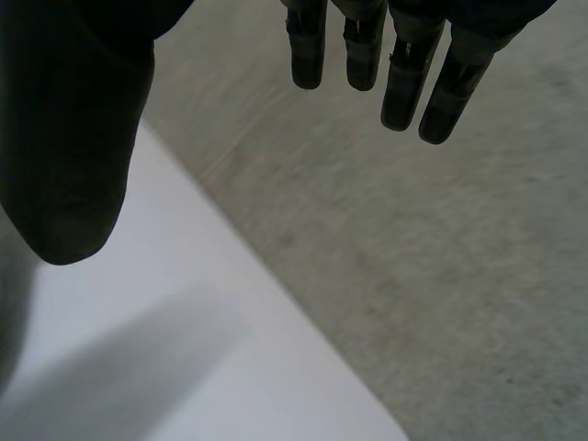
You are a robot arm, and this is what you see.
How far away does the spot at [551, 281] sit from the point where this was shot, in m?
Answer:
0.572m
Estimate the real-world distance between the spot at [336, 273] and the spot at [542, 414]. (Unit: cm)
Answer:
41.2cm
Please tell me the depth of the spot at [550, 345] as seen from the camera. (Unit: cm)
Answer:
58.4cm
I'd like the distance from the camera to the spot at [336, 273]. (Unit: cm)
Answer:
67.1cm
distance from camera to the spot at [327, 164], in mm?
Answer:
653mm
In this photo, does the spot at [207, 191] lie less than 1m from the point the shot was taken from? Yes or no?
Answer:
Yes
